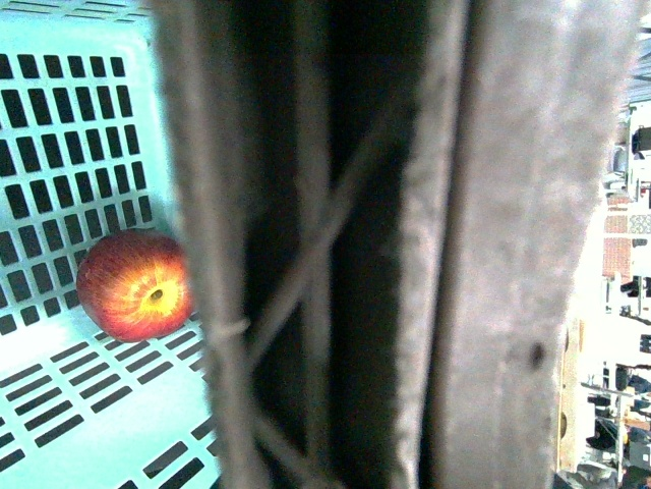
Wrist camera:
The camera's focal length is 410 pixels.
Looking through the camera, the spot at (x=125, y=374) is about 26.3 cm away.
Measured from the camera, the spot at (x=78, y=222) is 27.0 cm away.
distance from the spot at (x=54, y=200) to the spot at (x=98, y=382) is roughly 11.9 cm
The spot at (x=98, y=382) sits 25.7 cm from the camera.
The distance from the camera to the spot at (x=63, y=342) is 27.5 cm.
In camera coordinates, the spot at (x=131, y=200) has a depth of 29.3 cm.
